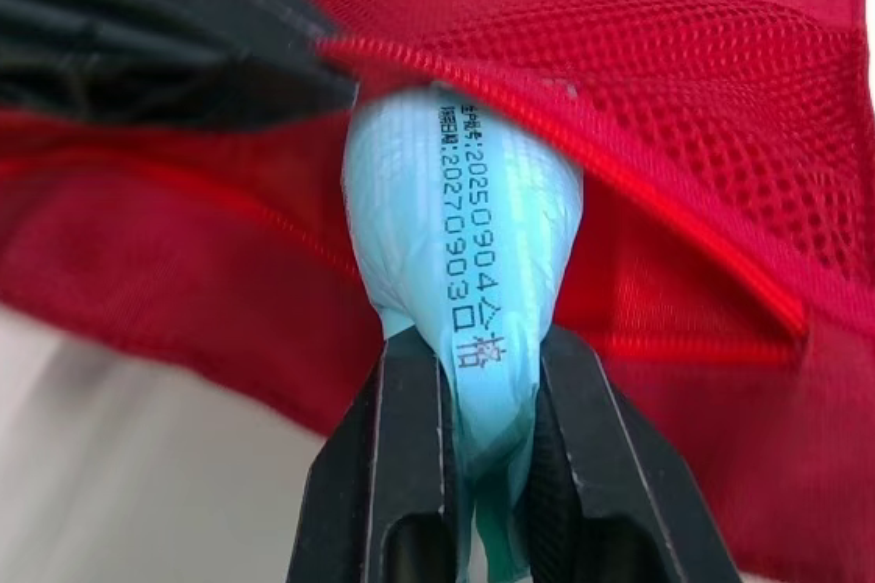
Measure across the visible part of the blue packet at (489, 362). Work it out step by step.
True size: about 6.8 cm
Endpoints: (448, 91), (523, 577)
Size in the image = sqrt((523 - 448)^2 + (577 - 91)^2) = 492 px
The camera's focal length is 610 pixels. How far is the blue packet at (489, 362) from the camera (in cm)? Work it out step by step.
Distance = focal length * true size / size in the image = 610 * 6.8 / 492 = 8.4 cm
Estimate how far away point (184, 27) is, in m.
0.087
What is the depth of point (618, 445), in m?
0.063
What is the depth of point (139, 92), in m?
0.096
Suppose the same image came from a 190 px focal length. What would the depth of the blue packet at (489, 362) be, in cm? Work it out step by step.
Distance = focal length * true size / size in the image = 190 * 6.8 / 492 = 2.6 cm
